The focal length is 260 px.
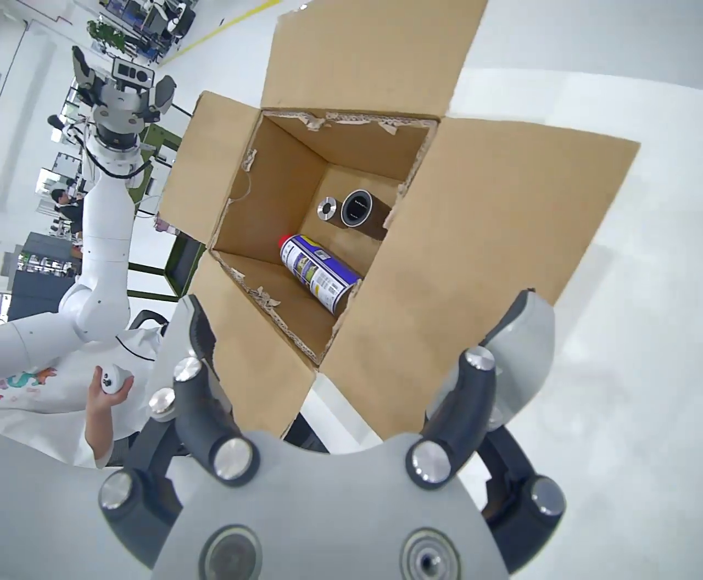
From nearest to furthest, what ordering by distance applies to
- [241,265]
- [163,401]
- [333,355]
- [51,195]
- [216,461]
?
[216,461]
[163,401]
[333,355]
[241,265]
[51,195]

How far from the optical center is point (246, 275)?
374 mm

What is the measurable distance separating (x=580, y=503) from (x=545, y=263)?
0.854 ft

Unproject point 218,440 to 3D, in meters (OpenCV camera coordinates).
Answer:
(-0.029, 0.039, 0.061)

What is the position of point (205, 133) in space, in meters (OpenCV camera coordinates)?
(-0.216, -0.228, 0.410)

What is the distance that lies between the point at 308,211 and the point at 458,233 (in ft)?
1.26

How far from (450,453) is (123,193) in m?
0.66

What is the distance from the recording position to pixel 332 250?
0.46 m

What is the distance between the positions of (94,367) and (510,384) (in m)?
1.00

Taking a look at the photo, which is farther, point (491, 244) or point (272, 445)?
point (491, 244)

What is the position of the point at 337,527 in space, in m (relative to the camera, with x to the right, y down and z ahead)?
(-0.001, 0.048, 0.047)

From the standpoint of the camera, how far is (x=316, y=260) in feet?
1.28

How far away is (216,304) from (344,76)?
31.6 centimetres

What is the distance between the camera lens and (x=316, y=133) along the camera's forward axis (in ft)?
1.18

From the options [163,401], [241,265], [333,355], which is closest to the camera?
[163,401]

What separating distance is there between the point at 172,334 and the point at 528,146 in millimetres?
209

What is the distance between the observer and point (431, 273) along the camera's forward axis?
7.04 inches

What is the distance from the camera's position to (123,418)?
733 millimetres

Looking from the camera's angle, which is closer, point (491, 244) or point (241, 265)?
point (491, 244)

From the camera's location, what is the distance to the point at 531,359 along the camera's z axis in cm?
7.6

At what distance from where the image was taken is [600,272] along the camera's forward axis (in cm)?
23.5

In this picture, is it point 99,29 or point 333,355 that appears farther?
point 99,29

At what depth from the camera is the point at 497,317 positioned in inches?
5.72
